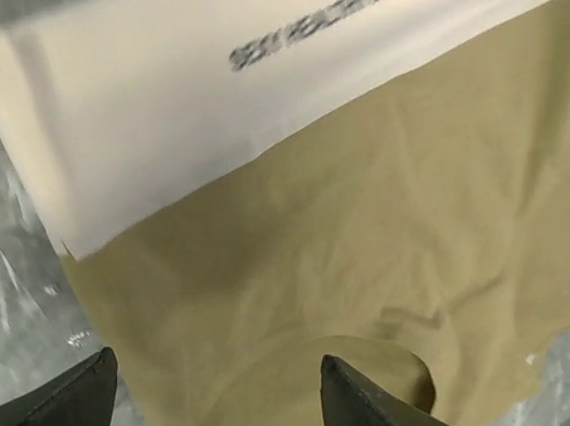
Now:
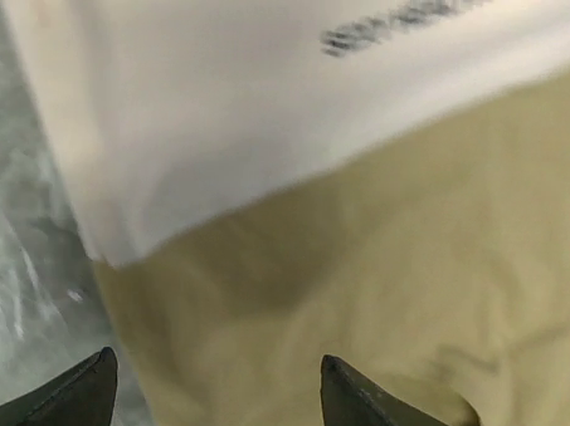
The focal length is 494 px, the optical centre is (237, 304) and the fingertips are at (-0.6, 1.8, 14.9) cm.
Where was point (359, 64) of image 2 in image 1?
[263, 73]
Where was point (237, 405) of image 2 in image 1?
[205, 378]
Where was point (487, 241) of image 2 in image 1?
[406, 209]
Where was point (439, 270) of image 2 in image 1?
[368, 239]
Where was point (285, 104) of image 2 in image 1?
[204, 113]
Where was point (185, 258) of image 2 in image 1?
[138, 247]
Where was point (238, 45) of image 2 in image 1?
[159, 71]
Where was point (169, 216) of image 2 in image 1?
[119, 213]
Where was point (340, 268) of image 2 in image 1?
[276, 244]
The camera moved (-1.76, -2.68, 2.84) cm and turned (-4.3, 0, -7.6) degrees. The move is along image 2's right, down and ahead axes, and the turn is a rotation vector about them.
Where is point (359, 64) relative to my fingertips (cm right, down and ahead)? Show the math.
In image 1: (263, 73)
Lens distortion: small
Without the rotation = (263, 73) rotated by (4.3, 0, 7.6) degrees = (298, 32)
Parallax in x = 298 - 359 = -61 px
Pixels from centre = 298 - 237 = 61 px
Depth = (focal length * move right - pixels from centre * move ahead) / parallax = (494 * (-1.76) - 61 * 2.84) / (-61) = (-869.44 - 173.24) / (-61) = -1042.68 / (-61) = 17.1 cm
Right of the camera: about 4.3 cm
Down from the camera: about -8.4 cm
From the fingertips = (right, down, depth) - fingertips = (4.3, -8.4, 17.1) - (-0.6, 1.8, 14.9) = (4.9, -10.2, 2.2) cm
If I closed now, would that point be between the fingertips? no
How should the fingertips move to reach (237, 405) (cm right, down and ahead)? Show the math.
In image 1: (205, 378)
Lens distortion: small
Without the rotation = (205, 378) rotated by (4.3, 0, 7.6) degrees = (198, 336)
Parallax in y = 336 - 405 = -69 px
Pixels from centre = 336 - 304 = 32 px
Depth = (focal length * move down - pixels from centre * move ahead) / parallax = (494 * (-2.68) - 32 * 2.84) / (-69) = (-1323.92 - 90.88) / (-69) = -1414.8 / (-69) = 20.5 cm
Right of the camera = (x - centre x) * depth / focal length = (237 - 237) * 20.5 / 494 = 0.0 cm
Down from the camera = (y - centre y) * depth / focal length = (405 - 304) * 20.5 / 494 = 4.2 cm
From the fingertips = (right, down, depth) - fingertips = (0.0, 4.2, 20.5) - (-0.6, 1.8, 14.9) = (0.6, 2.4, 5.6) cm
If I closed now, would that point be between the fingertips? no
